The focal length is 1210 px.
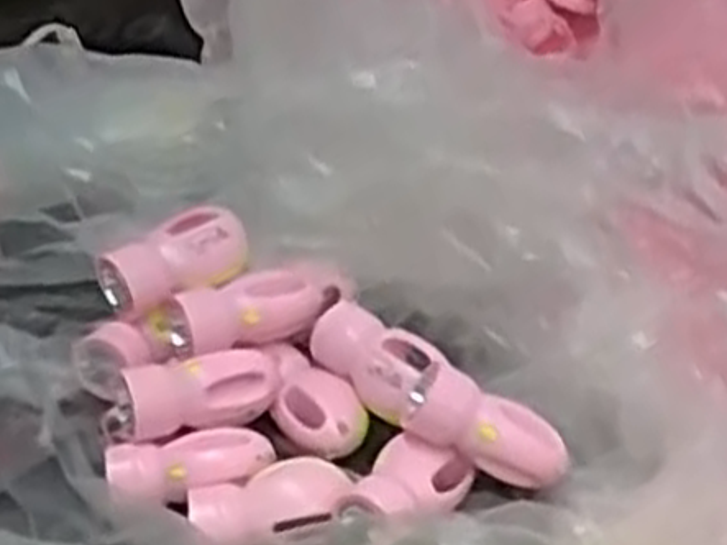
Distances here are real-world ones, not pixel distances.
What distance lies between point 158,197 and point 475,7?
166mm

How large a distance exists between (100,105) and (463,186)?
0.539ft

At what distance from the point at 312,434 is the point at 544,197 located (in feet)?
0.466

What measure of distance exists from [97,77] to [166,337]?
0.118 meters

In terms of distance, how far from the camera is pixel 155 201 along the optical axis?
543 millimetres

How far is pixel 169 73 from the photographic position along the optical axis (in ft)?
1.822

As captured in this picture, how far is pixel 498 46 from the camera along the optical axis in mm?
552

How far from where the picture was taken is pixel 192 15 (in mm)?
666

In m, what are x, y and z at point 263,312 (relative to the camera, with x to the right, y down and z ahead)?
(-0.042, 0.017, 0.512)

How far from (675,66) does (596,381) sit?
0.157m

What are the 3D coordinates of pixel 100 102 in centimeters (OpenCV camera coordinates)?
(-11.6, -7.4, 54.5)

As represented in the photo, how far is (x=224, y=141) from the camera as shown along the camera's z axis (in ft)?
1.820

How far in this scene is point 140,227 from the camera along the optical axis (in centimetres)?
53.3

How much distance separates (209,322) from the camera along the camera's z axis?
20.39 inches

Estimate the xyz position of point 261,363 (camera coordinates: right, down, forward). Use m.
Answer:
(-0.042, 0.038, 0.506)

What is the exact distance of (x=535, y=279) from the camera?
19.70 inches

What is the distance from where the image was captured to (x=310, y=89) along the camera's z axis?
53.3 cm

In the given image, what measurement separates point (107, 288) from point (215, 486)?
4.08 inches
